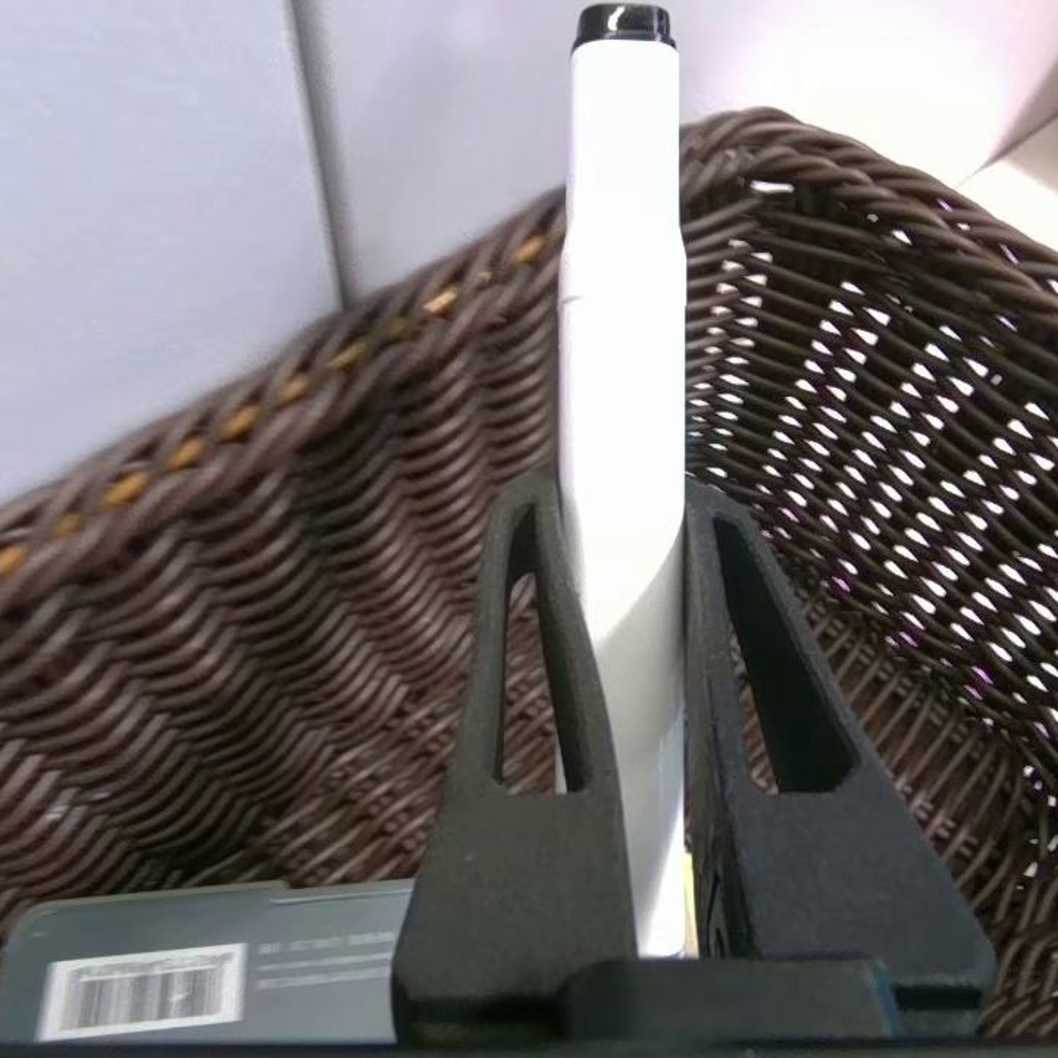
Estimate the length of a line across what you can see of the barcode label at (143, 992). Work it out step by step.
True size ≈ 3.6 cm
Edges: (42, 1002), (243, 983)
Apparent size = sqrt((243 - 42)^2 + (1002 - 983)^2) = 202 px
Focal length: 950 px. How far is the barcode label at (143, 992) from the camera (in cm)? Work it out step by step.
Depth = focal length * true size / apparent size = 950 * 3.6 / 202 = 16.9 cm
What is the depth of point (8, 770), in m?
0.162
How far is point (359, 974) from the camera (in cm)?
17.2
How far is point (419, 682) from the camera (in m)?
0.232
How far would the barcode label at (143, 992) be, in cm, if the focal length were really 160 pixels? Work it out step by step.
Depth = focal length * true size / apparent size = 160 * 3.6 / 202 = 2.9 cm
